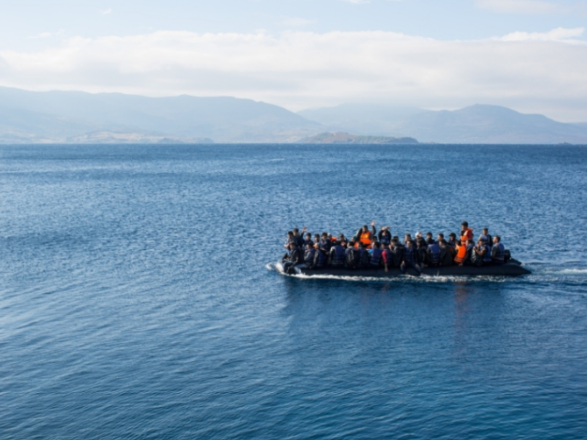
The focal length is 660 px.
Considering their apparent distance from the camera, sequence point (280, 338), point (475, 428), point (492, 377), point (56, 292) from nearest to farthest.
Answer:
point (475, 428) < point (492, 377) < point (280, 338) < point (56, 292)

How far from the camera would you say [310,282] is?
35757mm

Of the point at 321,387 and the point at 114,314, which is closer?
the point at 321,387

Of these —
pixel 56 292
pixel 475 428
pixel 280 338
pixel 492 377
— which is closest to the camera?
pixel 475 428

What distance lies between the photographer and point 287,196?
3137 inches

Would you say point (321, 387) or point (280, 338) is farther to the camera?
point (280, 338)

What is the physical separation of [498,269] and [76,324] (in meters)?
21.9

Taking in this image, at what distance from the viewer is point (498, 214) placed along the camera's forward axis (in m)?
62.6

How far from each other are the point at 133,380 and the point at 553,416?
1348 cm

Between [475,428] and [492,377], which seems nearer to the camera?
[475,428]

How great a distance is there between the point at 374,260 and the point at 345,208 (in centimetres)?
3201

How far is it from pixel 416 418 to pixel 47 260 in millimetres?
29149

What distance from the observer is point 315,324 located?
2838 cm

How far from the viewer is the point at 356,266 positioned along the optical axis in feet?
120

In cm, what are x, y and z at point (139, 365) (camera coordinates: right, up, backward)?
(-558, -525, -2370)

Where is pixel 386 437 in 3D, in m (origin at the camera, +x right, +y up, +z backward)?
(2.63, -6.14, -18.53)

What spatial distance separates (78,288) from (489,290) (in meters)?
21.2

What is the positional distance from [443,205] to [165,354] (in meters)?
50.9

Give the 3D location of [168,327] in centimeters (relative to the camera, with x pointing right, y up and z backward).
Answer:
(-530, -457, -2786)

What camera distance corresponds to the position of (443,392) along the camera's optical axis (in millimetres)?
21236

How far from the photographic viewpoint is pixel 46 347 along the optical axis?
25374mm

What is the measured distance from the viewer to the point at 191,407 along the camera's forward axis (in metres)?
20.4

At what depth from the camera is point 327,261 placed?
37.1 meters
